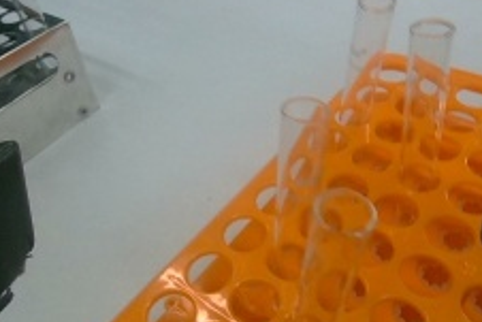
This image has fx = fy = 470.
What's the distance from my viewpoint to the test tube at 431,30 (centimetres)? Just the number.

16.3

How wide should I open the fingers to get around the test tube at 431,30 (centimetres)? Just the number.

1.5

